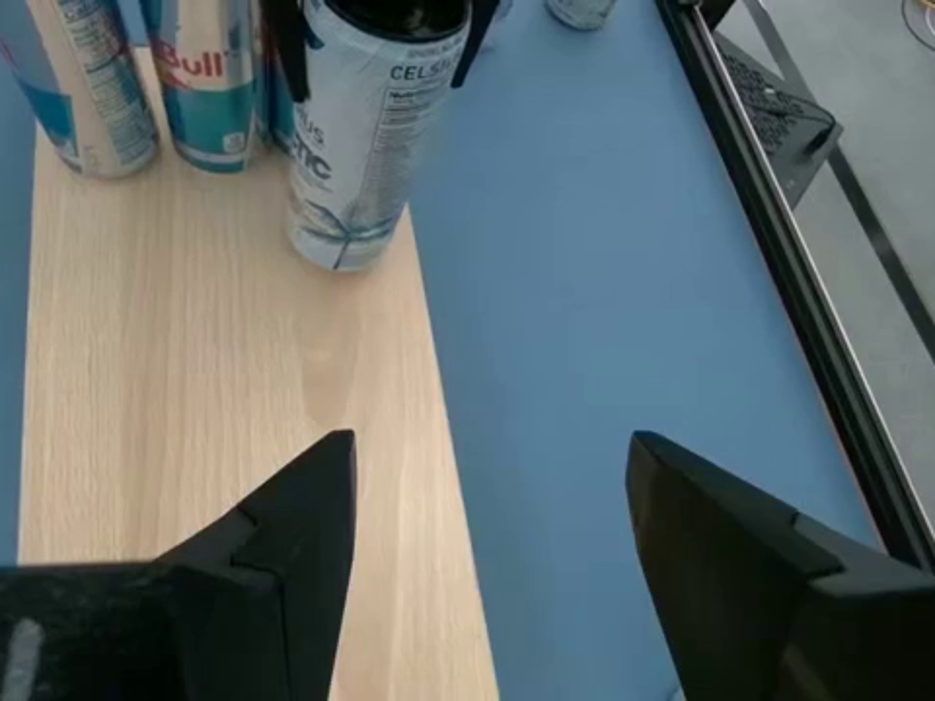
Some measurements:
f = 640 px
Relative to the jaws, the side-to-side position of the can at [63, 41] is 16.1 centimetres left.
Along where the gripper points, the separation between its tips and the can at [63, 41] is 18.1 centimetres.
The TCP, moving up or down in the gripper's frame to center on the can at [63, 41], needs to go 8.4 centimetres up.
